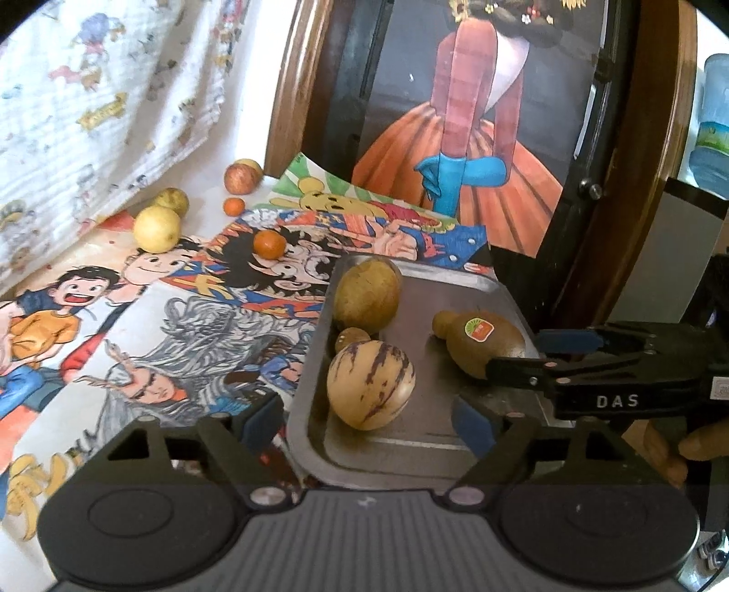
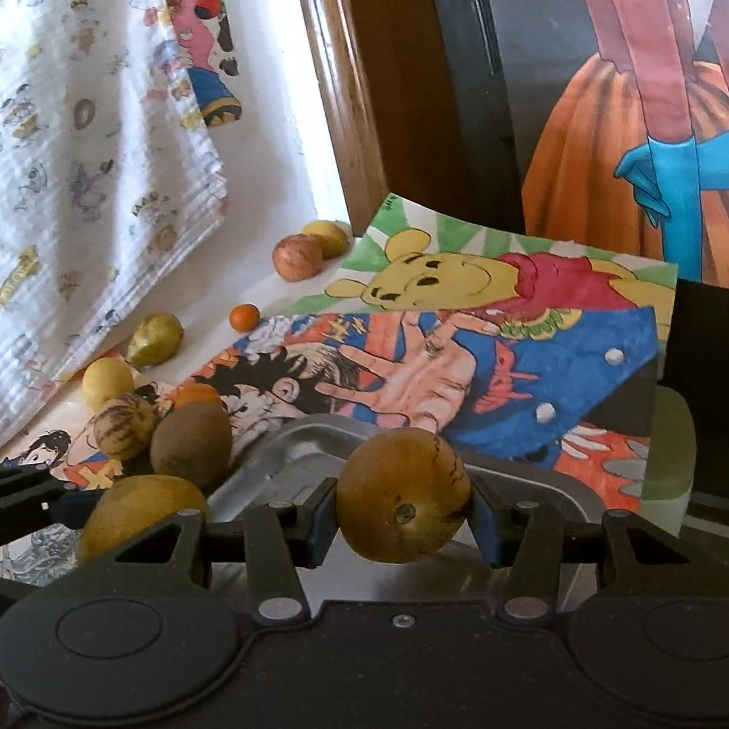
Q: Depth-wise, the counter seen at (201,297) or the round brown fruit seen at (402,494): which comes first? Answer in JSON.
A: {"answer": "round brown fruit"}
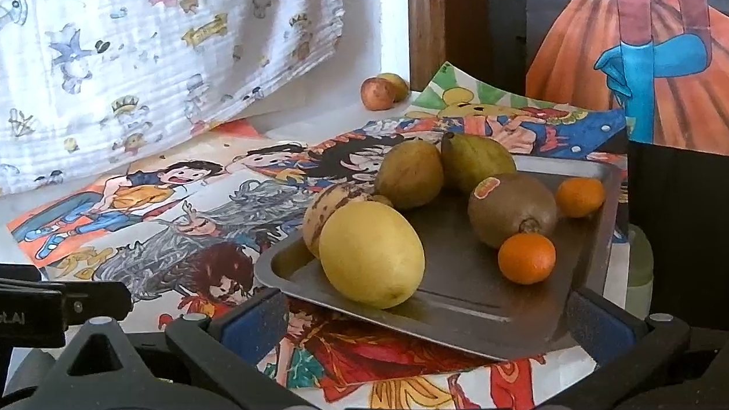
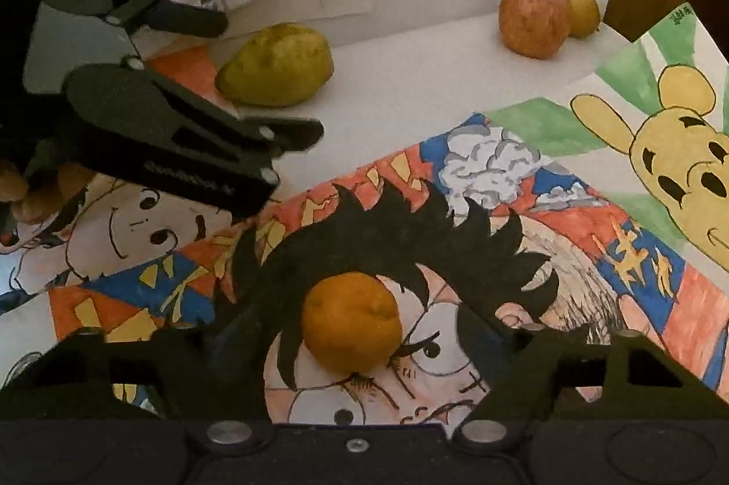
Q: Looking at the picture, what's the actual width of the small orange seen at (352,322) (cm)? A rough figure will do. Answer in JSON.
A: {"answer_cm": 4}
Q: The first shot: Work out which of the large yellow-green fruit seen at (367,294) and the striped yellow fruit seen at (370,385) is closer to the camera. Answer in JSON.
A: {"answer": "striped yellow fruit"}
